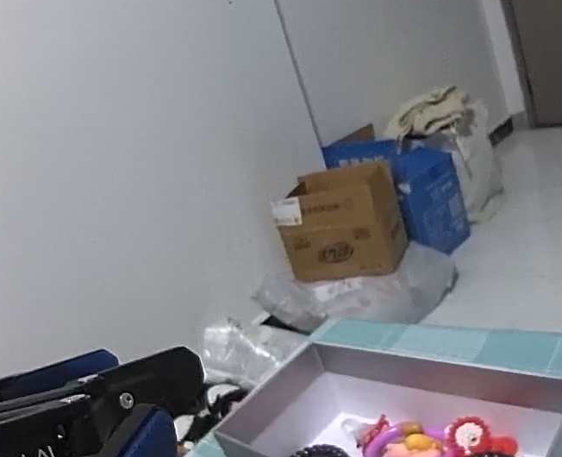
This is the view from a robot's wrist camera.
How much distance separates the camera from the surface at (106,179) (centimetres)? roughly 106.0cm
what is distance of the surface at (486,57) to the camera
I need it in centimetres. roughly 225.8cm
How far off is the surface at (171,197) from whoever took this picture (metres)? roughly 1.167m
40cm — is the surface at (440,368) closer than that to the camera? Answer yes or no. yes
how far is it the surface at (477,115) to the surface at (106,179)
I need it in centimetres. roughly 112.9cm
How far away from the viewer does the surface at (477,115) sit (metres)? roughly 1.572m
